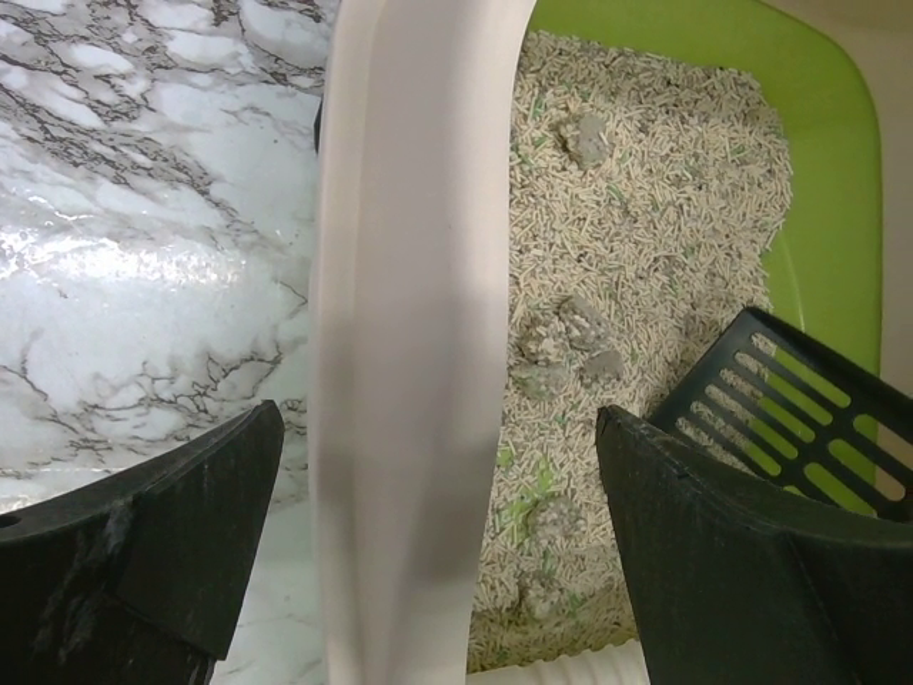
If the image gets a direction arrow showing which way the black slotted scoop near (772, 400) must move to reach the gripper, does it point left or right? Left
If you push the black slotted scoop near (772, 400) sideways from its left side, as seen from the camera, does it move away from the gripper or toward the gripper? Away from the gripper
